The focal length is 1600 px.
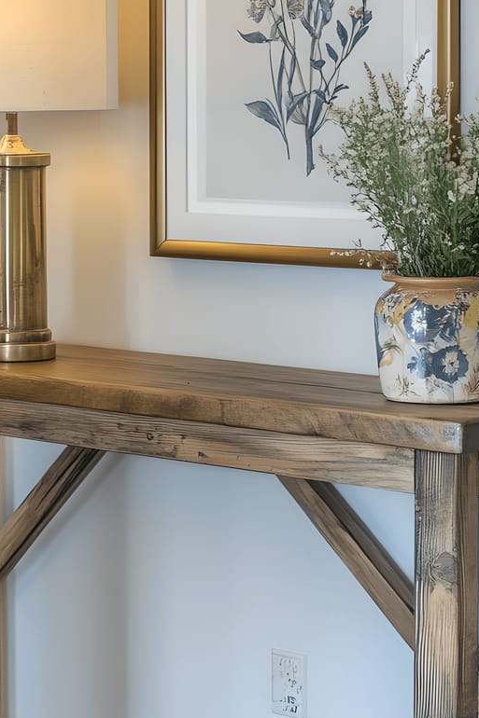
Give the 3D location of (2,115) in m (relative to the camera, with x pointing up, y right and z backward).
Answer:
(0.47, -0.46, -3.08)

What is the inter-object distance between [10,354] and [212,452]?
0.51 m

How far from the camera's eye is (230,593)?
2822mm

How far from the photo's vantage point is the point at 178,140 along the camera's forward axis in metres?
2.76

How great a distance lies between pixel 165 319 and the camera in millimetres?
2855

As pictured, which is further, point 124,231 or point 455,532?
point 124,231

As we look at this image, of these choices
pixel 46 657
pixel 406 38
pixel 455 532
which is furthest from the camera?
pixel 46 657

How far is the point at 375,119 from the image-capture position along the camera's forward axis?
2252 mm

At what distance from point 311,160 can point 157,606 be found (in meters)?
0.88

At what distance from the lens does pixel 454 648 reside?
212 centimetres

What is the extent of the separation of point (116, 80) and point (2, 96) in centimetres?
23

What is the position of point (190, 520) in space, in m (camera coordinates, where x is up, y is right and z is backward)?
(-0.29, -0.09, -2.87)

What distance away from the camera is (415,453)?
2.11m

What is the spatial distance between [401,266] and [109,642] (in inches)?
43.4

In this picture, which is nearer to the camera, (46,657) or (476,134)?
(476,134)

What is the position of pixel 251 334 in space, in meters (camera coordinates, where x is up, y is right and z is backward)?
(0.04, 0.02, -2.74)

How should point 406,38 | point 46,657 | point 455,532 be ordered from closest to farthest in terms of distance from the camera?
1. point 455,532
2. point 406,38
3. point 46,657

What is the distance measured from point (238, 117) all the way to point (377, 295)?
390 millimetres

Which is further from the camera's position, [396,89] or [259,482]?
[259,482]

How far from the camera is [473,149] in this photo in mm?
2375

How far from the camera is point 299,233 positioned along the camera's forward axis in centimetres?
264

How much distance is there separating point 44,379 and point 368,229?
1.87 ft

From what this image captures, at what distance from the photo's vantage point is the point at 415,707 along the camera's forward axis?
7.03 ft
